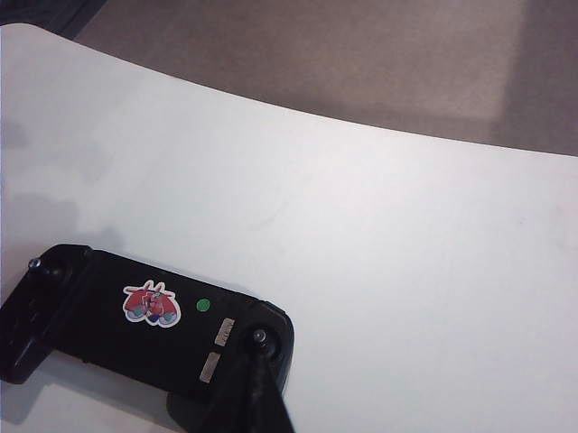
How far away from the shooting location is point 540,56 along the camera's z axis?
1496 mm

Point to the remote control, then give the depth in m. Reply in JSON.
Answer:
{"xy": [135, 325], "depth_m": 0.303}

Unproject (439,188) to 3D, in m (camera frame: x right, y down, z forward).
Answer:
(0.132, -0.025, 0.374)

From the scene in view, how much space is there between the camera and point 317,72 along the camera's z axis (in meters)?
1.524

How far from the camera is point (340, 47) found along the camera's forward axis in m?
1.571

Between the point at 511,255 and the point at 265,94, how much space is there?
1275mm

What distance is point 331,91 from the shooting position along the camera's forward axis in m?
1.481

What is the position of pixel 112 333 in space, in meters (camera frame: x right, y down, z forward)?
(-0.132, 0.086, 0.300)

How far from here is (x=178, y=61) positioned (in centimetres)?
158.7

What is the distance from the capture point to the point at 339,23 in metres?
1.624

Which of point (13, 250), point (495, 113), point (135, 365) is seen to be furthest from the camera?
point (495, 113)

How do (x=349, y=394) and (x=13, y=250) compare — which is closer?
(x=349, y=394)

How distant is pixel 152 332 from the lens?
11.82 inches

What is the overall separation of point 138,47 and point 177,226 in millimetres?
1517

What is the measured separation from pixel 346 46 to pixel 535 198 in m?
1.359

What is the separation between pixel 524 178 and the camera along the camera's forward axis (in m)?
0.373

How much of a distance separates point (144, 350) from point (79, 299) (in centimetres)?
6.7

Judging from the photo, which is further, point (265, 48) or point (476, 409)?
point (265, 48)
